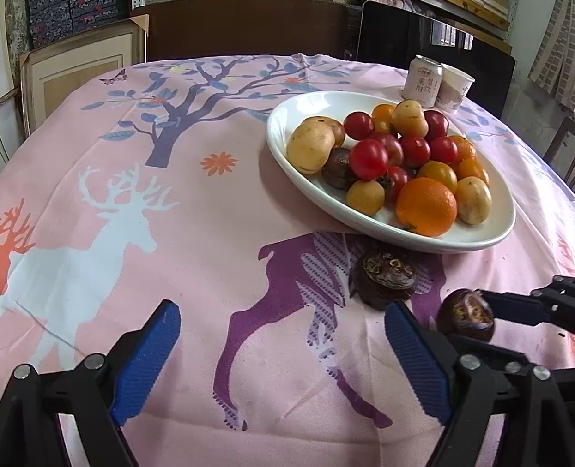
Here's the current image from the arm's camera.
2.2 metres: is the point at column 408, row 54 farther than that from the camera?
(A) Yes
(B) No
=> B
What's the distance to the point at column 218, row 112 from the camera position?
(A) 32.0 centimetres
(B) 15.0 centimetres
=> A
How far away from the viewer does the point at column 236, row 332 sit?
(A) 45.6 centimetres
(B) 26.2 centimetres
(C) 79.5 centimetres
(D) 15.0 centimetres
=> D
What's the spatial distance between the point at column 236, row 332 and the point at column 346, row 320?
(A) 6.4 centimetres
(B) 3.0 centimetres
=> A
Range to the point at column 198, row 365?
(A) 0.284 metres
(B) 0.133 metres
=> B
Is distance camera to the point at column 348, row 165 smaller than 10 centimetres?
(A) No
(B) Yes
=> A
